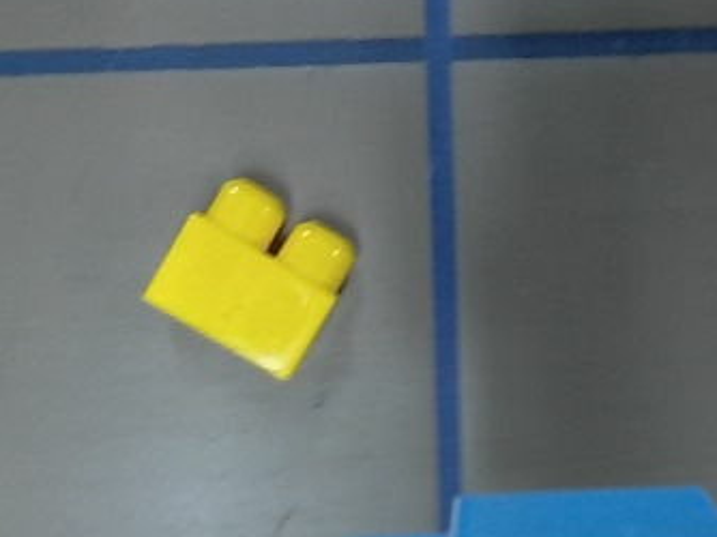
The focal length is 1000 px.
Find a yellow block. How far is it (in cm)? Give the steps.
Location: (260, 303)
Edge pixels: (181, 231), (327, 314)
Span in the image = sqrt((327 - 181)**2 + (314 - 231)**2) = 168 px
Real span ~ 6.2 cm
Depth = focal length * real span / span in the image = 1000 * 6.2 / 168 = 36.9 cm
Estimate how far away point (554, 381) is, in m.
0.415
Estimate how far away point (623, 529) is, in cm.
12.8
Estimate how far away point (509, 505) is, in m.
0.139
